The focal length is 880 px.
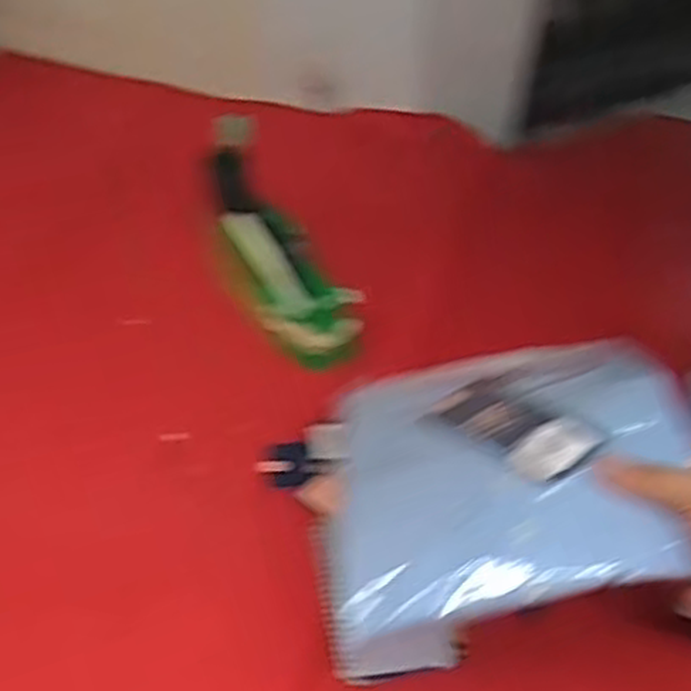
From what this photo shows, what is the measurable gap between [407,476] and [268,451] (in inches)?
9.16

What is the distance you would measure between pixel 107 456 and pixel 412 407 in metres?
0.306

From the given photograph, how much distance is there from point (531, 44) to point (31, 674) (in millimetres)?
825

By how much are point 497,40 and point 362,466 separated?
59.7cm

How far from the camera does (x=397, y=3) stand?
922mm

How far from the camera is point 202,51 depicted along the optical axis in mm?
1018

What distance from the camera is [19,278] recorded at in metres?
0.875

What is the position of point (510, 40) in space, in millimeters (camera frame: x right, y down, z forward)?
(183, -328, 991)

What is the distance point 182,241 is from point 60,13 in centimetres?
34.0

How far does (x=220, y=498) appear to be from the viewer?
725 millimetres

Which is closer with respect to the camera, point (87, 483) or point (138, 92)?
point (87, 483)

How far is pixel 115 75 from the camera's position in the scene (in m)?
1.060

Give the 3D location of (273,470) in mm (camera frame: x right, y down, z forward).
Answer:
(-59, 106, 736)

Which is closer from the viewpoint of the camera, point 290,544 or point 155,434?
point 290,544

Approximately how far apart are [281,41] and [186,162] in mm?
174

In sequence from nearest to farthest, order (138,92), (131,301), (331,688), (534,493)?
1. (534,493)
2. (331,688)
3. (131,301)
4. (138,92)

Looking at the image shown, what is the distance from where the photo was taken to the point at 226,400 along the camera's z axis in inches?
30.74

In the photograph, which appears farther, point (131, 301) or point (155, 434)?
point (131, 301)

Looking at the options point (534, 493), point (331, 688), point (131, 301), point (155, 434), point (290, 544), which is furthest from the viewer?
point (131, 301)

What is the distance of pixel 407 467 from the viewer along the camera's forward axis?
541 mm

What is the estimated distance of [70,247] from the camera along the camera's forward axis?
89.0 centimetres

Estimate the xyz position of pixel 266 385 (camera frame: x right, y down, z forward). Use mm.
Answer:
(-68, 38, 785)

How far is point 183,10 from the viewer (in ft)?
3.288
